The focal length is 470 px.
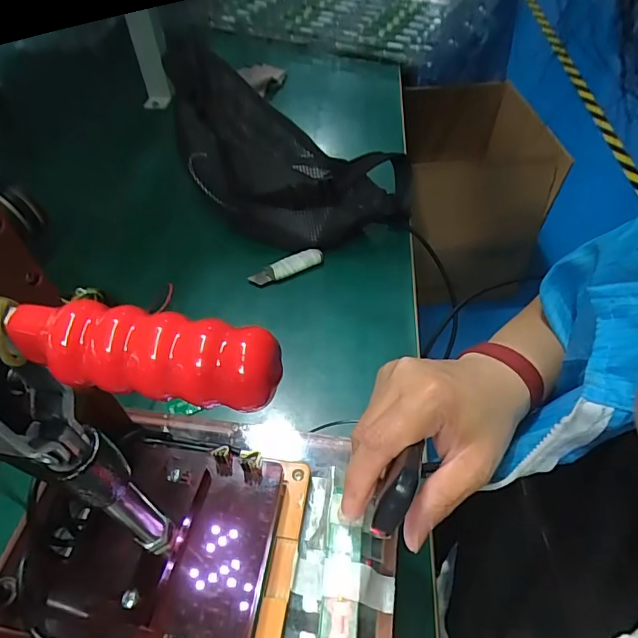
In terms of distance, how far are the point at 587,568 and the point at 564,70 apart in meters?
2.714

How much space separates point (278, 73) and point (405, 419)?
2.332 feet

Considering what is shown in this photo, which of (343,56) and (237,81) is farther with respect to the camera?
(343,56)

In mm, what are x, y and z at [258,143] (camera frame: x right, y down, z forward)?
(-68, -198, 527)

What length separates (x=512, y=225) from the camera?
3.975ft

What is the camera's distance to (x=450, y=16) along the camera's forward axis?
0.924m

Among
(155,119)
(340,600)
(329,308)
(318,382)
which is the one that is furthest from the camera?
(155,119)

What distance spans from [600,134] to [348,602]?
109.91 inches

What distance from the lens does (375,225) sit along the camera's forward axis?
56.5cm

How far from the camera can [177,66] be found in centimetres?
50.5

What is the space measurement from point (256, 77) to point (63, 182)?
39.0 cm

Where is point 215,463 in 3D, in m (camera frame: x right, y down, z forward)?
(-0.063, 0.088, 0.283)

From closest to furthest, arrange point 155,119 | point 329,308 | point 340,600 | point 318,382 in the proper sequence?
point 340,600
point 318,382
point 329,308
point 155,119

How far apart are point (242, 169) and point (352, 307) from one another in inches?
7.95

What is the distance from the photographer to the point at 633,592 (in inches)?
7.58

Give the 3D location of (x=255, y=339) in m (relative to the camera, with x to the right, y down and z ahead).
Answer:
(-0.014, 0.005, 0.106)

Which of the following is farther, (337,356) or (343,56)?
(343,56)

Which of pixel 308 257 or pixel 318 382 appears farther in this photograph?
pixel 308 257

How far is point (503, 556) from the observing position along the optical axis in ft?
0.836

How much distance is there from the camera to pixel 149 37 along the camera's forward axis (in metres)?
0.695

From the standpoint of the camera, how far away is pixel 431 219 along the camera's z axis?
1.068 meters

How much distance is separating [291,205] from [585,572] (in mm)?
433

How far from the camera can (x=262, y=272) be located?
53.4 cm
